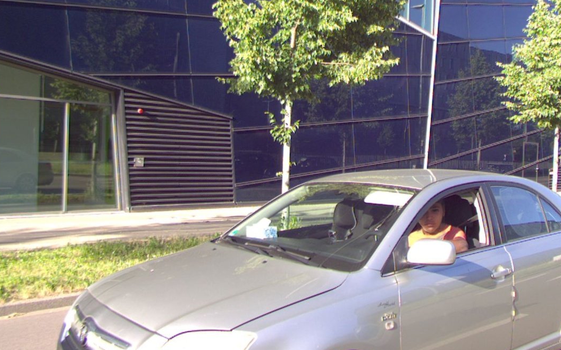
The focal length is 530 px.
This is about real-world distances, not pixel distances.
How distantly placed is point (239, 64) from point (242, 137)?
16.6 ft

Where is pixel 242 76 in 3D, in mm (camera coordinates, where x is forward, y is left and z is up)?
(8658, 614, 1562)

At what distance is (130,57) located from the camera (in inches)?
455

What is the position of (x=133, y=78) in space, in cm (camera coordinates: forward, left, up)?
(1159, 319, 204)

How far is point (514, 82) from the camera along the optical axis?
49.3ft

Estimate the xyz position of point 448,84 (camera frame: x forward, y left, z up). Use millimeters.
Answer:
(18848, -6105, 3164)

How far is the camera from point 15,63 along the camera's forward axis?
10580 millimetres

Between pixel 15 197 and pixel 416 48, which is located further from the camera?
pixel 416 48

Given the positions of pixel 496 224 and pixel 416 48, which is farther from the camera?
pixel 416 48

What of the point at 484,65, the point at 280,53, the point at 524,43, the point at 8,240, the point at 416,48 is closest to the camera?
the point at 8,240

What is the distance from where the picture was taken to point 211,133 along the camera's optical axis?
12967 millimetres

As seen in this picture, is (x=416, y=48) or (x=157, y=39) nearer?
(x=157, y=39)

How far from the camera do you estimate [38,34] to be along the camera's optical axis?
10450mm

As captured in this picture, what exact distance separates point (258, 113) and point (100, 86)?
12.9ft

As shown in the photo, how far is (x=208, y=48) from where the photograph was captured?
41.8 feet

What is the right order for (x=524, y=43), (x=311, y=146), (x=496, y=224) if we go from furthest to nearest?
(x=524, y=43) > (x=311, y=146) > (x=496, y=224)

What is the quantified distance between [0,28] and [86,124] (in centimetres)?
633

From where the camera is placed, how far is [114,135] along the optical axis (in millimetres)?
11799

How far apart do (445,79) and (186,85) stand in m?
10.2

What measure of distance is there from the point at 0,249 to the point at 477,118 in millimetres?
17249

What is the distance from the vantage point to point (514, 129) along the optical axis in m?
21.8

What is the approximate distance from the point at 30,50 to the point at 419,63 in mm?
12166

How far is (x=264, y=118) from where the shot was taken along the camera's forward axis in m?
13.9
